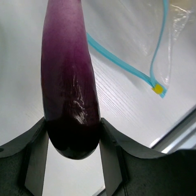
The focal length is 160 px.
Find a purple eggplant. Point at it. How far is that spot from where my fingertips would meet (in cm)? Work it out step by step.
Where the fingertips would meet: at (75, 120), depth ≈ 14.9 cm
Purple eggplant: at (68, 81), depth ≈ 11.3 cm
Forward = object depth − fingertip depth = 11.3 − 14.9 = -3.6 cm
Right of the fingertips ≈ -0.4 cm
Down from the fingertips ≈ -3.2 cm
Total distance = √(forward² + right² + down²) = √((-3.6)² + (-0.4)² + (-3.2)²) = 4.8 cm
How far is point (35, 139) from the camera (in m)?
0.088
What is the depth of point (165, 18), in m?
0.271
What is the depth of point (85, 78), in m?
0.117
